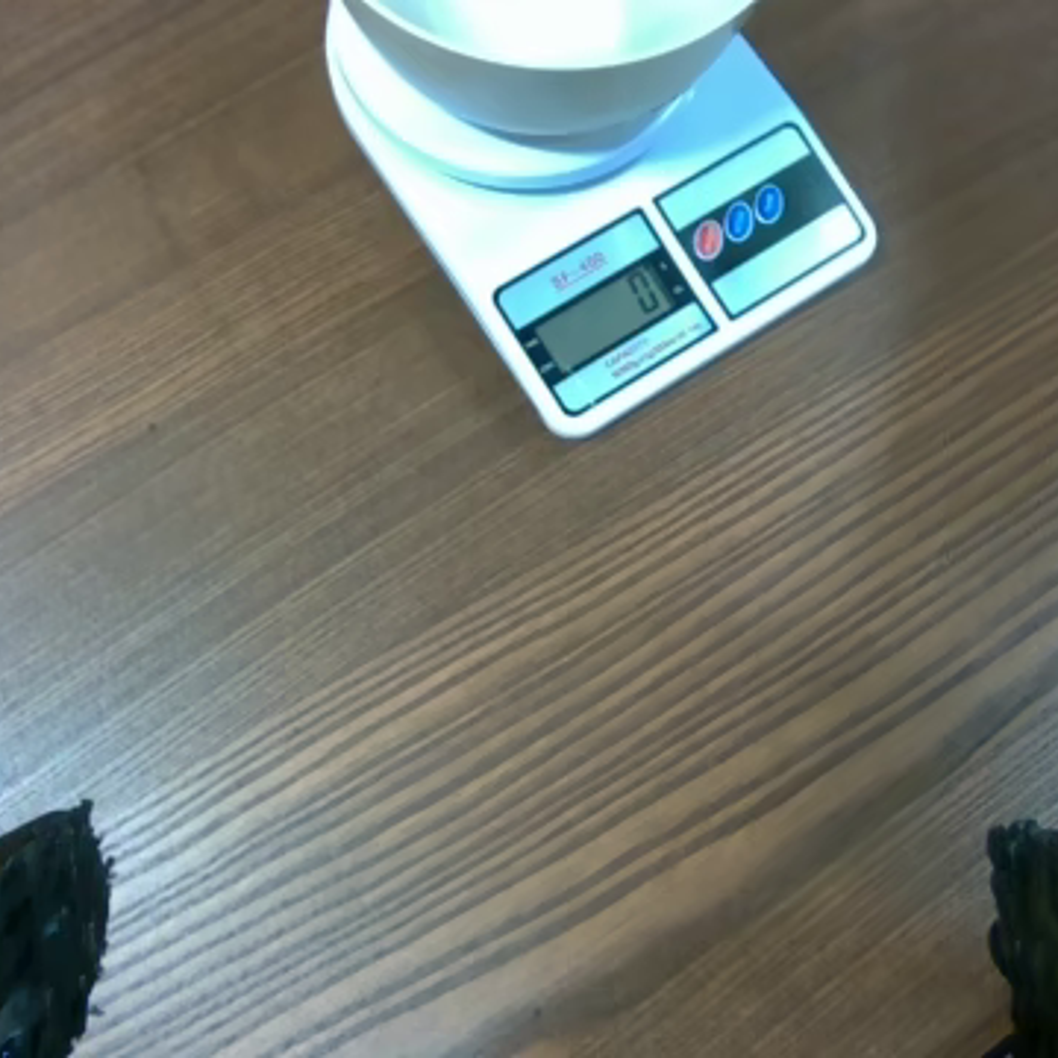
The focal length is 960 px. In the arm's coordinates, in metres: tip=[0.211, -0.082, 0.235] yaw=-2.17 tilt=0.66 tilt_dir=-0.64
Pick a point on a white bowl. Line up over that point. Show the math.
White bowl: pixel (545, 69)
Where the gripper would land: (539, 767)
Offset right in the image ≈ -0.004 m
Offset up in the image ≈ 0.199 m
Image right, in the arm's axes = (cos(yaw), sin(yaw)) = (cos(-2.17), sin(-2.17)) = (-0.564, -0.826)
Image up, in the arm's axes = (-sin(yaw), cos(yaw)) = (0.826, -0.564)
Move = offset right · image right + offset up · image up = -0.004 · (-0.564, -0.826) + 0.199 · (0.826, -0.564) = (0.167, -0.109) m
New position = tip + move = (0.211, -0.082) + (0.167, -0.109) = (0.378, -0.191) m
Distance to move = √(0.167² + (-0.109)²) = 0.199 m
Lined up to begin with (within 0.02 m)? 0.199 ≥ 0.02, so no
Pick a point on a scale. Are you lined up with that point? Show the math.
Scale: pixel (636, 239)
Where the gripper would land: (539, 767)
Offset right in the image ≈ 0.032 m
Offset up in the image ≈ 0.193 m
Image right, in the arm's axes = (cos(yaw), sin(yaw)) = (cos(-2.17), sin(-2.17)) = (-0.564, -0.826)
Image up, in the arm's axes = (-sin(yaw), cos(yaw)) = (0.826, -0.564)
Move = offset right · image right + offset up · image up = 0.032 · (-0.564, -0.826) + 0.193 · (0.826, -0.564) = (0.141, -0.135) m
New position = tip + move = (0.211, -0.082) + (0.141, -0.135) = (0.352, -0.217) m
Distance to move = √(0.141² + (-0.135)²) = 0.195 m
Lined up (within 0.02 m)? 0.195 ≥ 0.02, so no
